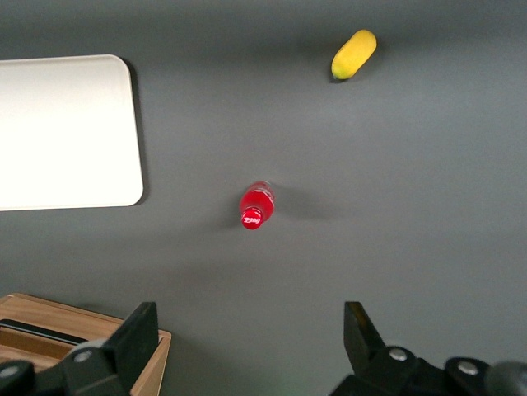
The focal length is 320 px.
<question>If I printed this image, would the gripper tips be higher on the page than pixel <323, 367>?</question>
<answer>yes</answer>
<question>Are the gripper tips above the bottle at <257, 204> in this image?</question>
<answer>no</answer>
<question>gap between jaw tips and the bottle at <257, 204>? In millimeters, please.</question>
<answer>287 mm</answer>
